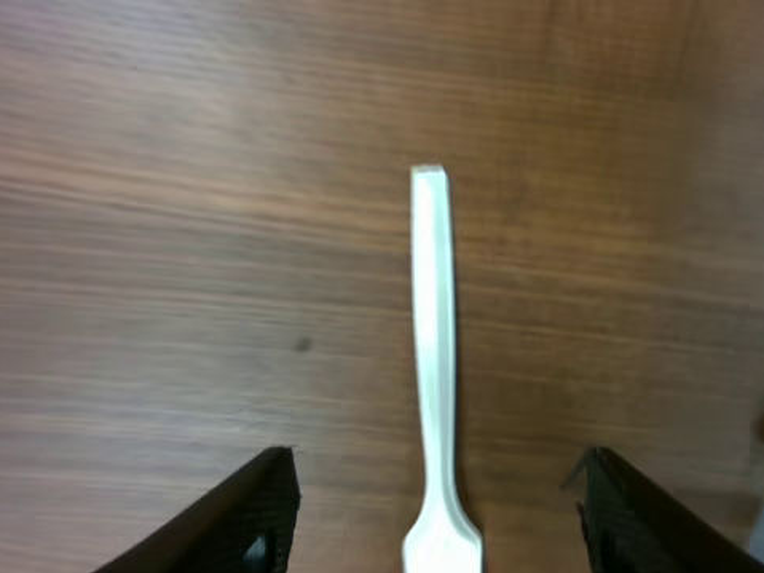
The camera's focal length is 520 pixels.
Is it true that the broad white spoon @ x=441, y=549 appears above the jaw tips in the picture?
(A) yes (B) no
B

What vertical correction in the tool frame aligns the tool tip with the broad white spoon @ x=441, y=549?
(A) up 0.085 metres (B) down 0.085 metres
B

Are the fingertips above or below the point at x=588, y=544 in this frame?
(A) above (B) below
A

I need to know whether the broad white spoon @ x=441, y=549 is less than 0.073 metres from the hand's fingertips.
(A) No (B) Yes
A

